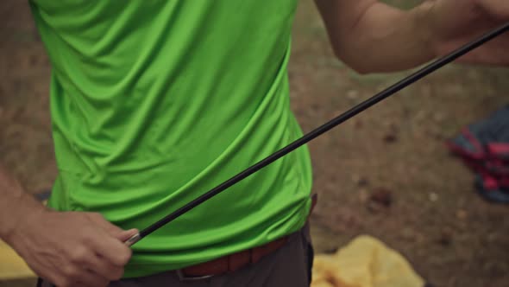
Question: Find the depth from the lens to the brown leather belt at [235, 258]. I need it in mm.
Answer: Around 1239 mm.

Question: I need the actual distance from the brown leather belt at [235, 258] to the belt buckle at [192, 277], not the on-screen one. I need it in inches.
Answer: My estimate is 2.5 in.

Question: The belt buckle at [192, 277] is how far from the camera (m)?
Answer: 1.241 m.

